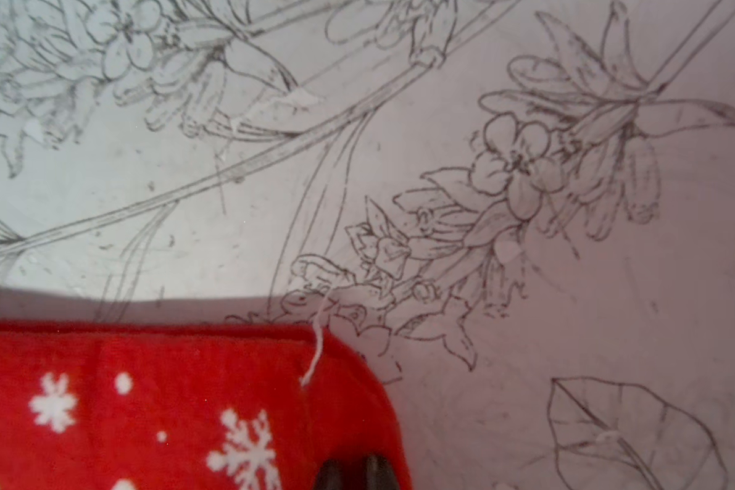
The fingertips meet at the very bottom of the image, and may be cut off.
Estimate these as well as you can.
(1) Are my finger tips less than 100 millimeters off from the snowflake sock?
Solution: yep
